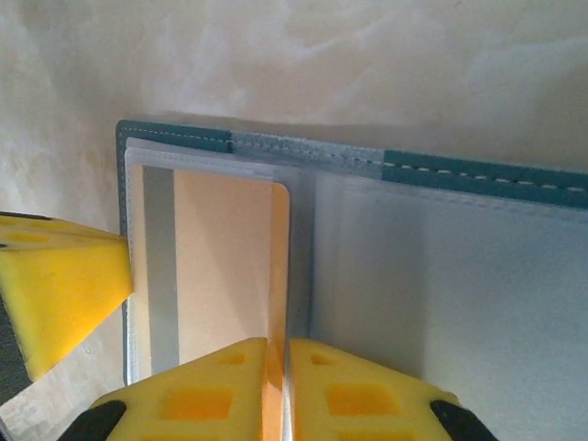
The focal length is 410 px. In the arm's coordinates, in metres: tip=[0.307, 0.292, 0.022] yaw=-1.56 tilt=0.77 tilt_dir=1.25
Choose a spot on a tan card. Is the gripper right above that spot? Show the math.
Tan card: at (220, 262)
Spot straight below the gripper: (308, 340)
Error right in the picture ≈ -0.020 m
Error up in the picture ≈ 0.018 m
Picture right, in the arm's axes = (cos(yaw), sin(yaw)) = (cos(-1.56), sin(-1.56)) = (0.011, -1.000)
Picture up, in the arm's axes = (-sin(yaw), cos(yaw)) = (1.000, 0.011)
Move = error right * picture right + error up * picture up = -0.020 * (0.011, -1.000) + 0.018 * (1.000, 0.011) = (0.018, 0.020) m
Goal = tip + move = (0.307, 0.292) + (0.018, 0.020) = (0.325, 0.312) m
Distance to move = sqrt(0.018^2 + 0.020^2) = 0.027 m
Lined up (within 0.02 m)? 0.027 >= 0.02, so no
